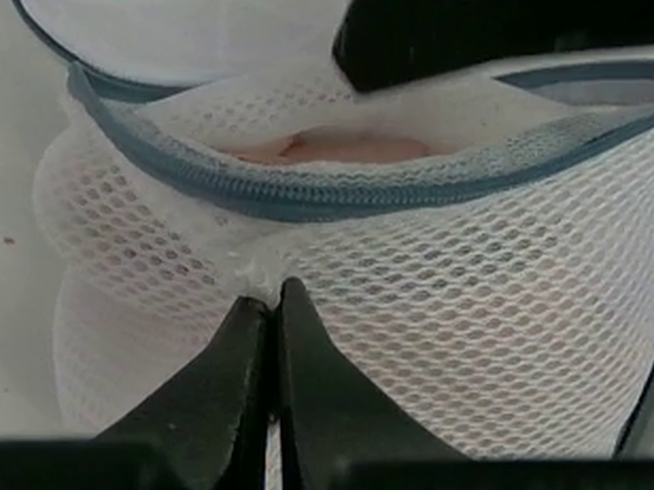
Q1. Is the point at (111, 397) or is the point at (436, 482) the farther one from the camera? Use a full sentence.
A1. Of the two, the point at (111, 397) and the point at (436, 482), the farther is the point at (111, 397).

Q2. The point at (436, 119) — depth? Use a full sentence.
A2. Judging by eye, the point at (436, 119) is 8.3 in from the camera.

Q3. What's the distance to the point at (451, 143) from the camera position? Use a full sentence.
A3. From the lens, the point at (451, 143) is about 8.3 in away.

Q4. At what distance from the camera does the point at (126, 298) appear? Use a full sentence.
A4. The point at (126, 298) has a depth from the camera of 7.0 in.

